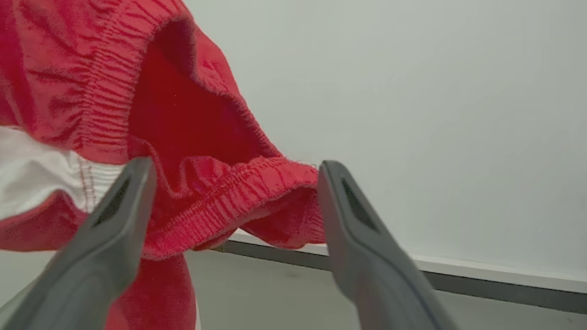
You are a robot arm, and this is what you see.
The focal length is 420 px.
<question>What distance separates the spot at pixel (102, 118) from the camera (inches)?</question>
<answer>5.2 in.</answer>
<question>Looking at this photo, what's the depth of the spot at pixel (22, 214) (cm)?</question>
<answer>14.5 cm.</answer>
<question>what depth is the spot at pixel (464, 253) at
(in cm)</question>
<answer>74.7 cm.</answer>
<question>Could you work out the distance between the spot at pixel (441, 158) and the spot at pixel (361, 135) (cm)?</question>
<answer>12.9 cm.</answer>
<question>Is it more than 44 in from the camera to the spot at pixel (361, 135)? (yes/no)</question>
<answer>No.</answer>
